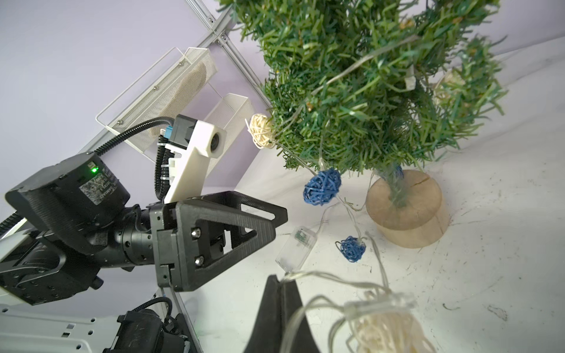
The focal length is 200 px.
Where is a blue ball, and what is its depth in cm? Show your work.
Pixel: (322, 186)
Endpoints: (307, 202), (338, 171)
Apparent span = √((338 - 307)² + (202 - 171)²) = 44 px
Real span ≈ 3.6 cm
Distance from the camera = focal length · real span / apparent span = 200 · 3.6 / 44 = 16.4 cm
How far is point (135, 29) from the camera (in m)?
0.592
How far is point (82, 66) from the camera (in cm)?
52.5
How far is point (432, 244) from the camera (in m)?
0.267
